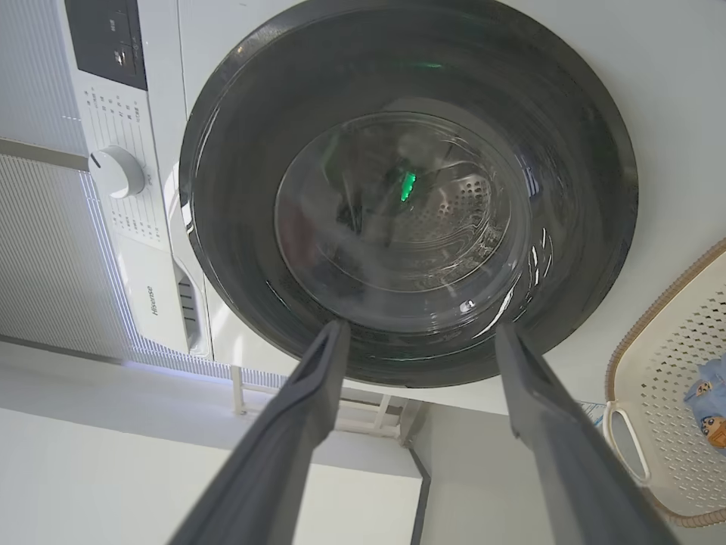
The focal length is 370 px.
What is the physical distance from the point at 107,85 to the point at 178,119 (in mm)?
69

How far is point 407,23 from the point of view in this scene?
244 mm

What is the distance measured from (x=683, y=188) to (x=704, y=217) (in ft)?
0.163

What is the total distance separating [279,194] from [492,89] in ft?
0.755

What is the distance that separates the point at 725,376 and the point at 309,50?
18.53 inches

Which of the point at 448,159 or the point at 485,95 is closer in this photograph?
the point at 485,95

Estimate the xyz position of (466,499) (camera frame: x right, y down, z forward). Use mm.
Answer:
(311, 692, 1081)

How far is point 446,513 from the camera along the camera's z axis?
1.206m

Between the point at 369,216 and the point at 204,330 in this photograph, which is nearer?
the point at 369,216

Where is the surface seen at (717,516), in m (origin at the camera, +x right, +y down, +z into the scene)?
(0.310, 0.216, 0.275)

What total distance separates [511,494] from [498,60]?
936 mm

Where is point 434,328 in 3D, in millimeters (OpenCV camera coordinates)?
(94, 75, 479)

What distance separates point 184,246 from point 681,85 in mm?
529

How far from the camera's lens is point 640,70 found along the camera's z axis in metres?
0.272

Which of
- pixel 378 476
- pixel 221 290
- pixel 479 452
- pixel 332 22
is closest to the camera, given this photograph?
pixel 332 22

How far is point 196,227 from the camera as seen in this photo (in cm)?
39.8

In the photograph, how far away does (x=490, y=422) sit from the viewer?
1.031 metres

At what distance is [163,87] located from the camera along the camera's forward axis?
0.346m

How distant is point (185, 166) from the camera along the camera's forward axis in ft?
1.156

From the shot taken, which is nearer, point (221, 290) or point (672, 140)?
point (672, 140)

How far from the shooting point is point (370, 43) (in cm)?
25.9

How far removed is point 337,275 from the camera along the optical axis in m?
0.474

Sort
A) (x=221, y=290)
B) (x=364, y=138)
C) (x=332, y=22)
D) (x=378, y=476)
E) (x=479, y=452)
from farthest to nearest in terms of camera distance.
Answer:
(x=378, y=476)
(x=479, y=452)
(x=221, y=290)
(x=364, y=138)
(x=332, y=22)
